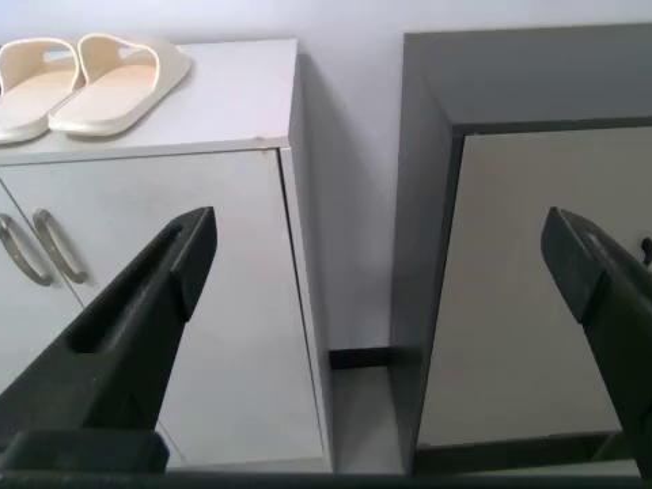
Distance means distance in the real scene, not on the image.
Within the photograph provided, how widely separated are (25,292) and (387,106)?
62.6 cm

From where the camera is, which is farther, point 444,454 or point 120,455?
point 444,454

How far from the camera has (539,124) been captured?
1.570ft

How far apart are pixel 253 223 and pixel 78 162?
0.632 ft

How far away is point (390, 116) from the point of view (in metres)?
0.792

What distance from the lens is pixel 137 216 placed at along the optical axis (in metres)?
0.528

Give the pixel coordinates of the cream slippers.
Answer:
(71, 83)

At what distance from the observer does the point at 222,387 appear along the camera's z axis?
84.0cm

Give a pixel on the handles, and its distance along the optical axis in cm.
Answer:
[50,241], 54.8 cm

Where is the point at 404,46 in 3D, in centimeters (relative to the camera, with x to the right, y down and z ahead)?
(12.7, -32.2, 71.0)

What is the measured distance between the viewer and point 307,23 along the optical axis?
679mm

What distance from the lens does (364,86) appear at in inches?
29.68

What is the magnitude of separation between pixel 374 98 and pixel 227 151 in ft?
1.271

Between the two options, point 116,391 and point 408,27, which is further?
point 408,27

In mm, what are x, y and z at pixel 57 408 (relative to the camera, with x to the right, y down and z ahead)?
(-40, 24, 68)

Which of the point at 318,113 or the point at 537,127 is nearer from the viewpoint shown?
the point at 537,127

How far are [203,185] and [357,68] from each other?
14.81 inches

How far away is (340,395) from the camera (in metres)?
1.113

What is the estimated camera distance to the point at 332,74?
73.6 centimetres
